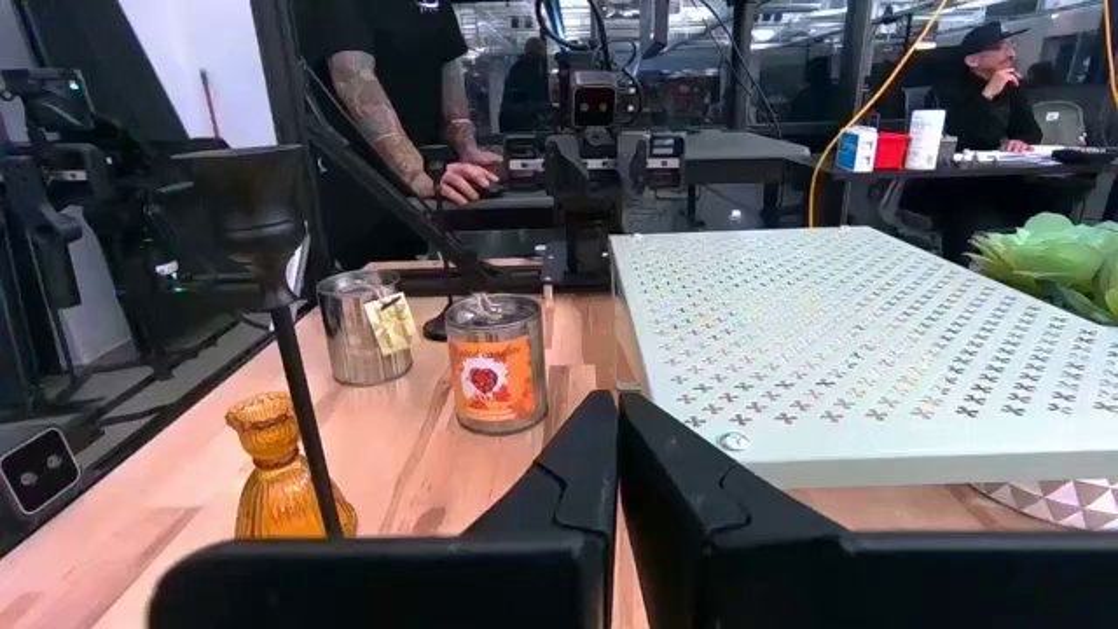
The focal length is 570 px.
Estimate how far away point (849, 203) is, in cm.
286.2
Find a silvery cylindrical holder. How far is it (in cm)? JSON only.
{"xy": [362, 367], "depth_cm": 52.4}
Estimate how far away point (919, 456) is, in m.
0.178
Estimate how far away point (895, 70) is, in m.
2.738
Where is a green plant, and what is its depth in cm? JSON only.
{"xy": [1054, 259], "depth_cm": 31.8}
